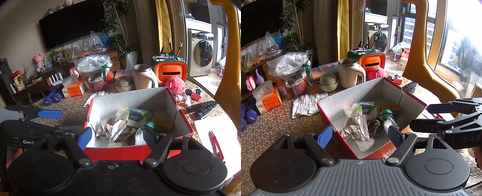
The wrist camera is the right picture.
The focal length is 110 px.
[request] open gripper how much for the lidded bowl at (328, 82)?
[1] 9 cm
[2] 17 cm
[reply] [1] 9 cm
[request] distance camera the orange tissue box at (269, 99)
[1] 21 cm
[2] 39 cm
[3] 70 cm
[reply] [2] 39 cm
